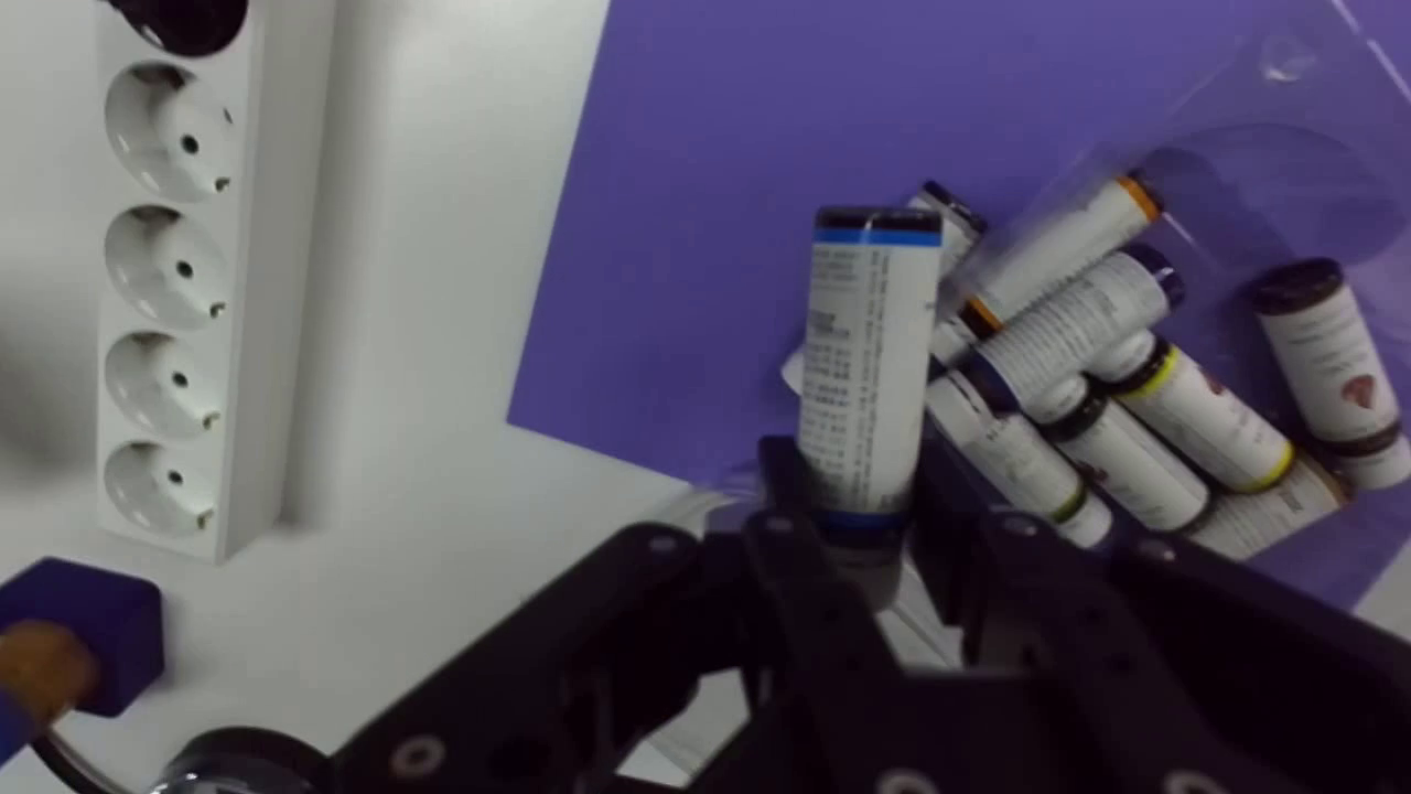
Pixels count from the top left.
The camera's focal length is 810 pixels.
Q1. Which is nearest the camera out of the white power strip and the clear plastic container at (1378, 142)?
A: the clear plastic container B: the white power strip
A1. A: the clear plastic container

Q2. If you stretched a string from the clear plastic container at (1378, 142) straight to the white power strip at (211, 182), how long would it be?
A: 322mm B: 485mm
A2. A: 322mm

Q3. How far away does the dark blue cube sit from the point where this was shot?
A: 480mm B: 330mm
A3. B: 330mm

